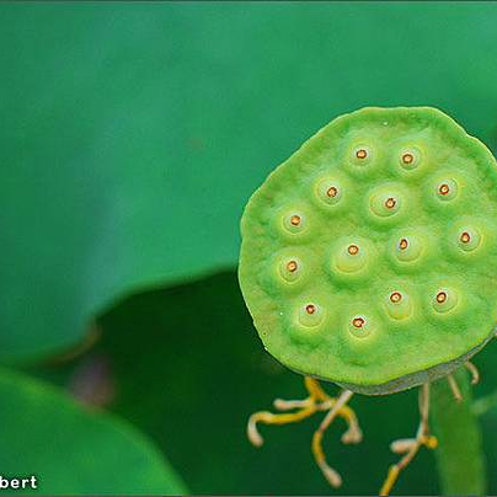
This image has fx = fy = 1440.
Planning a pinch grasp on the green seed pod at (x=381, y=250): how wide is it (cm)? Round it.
roughly 8 centimetres
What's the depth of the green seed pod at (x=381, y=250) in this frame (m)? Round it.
roughly 0.39 metres
